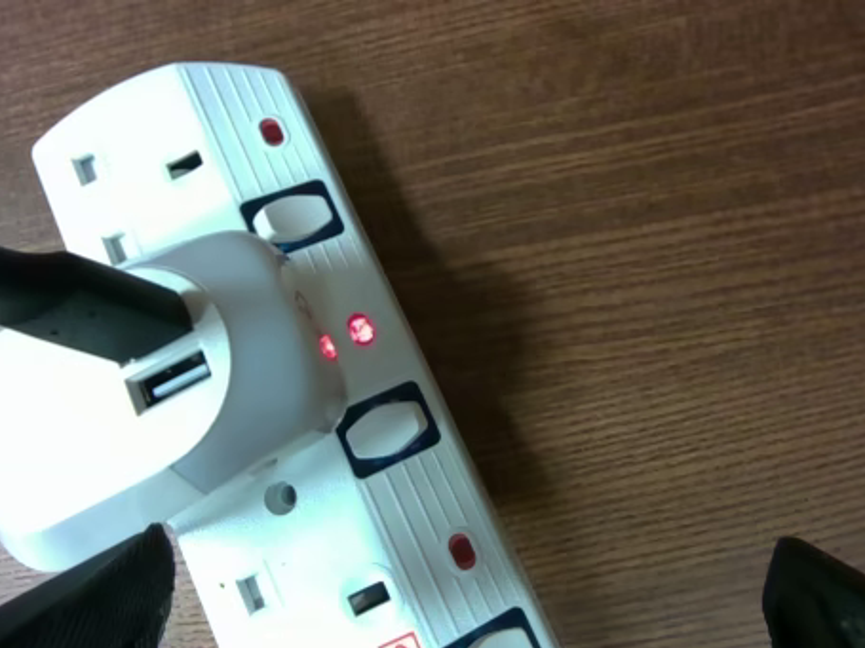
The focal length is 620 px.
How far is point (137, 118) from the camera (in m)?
0.15
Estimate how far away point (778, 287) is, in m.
0.15
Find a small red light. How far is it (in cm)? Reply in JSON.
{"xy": [270, 126], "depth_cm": 15.0}
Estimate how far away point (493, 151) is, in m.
0.16
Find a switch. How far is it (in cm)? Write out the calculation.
Position in the image: (392, 424)
Edge pixels: (351, 448), (422, 412)
Size in pixels = √((422 - 351)² + (448 - 412)²) = 80 px
Actual size ≈ 1.7 cm
Distance = focal length × actual size / size in pixels = 620 × 1.7 / 80 = 13.2 cm
